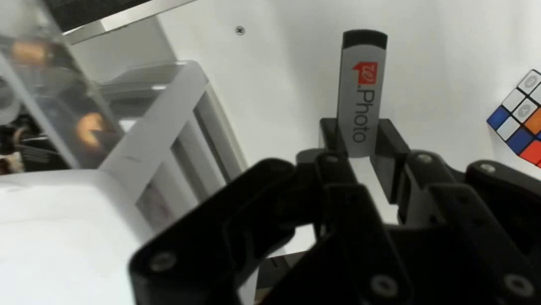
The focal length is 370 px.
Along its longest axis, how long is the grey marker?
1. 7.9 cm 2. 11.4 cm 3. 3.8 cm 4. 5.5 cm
4
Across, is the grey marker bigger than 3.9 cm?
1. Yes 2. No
2
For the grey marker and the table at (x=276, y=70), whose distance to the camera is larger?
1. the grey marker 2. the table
2
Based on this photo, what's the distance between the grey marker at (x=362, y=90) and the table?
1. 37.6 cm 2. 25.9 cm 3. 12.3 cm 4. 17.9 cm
4
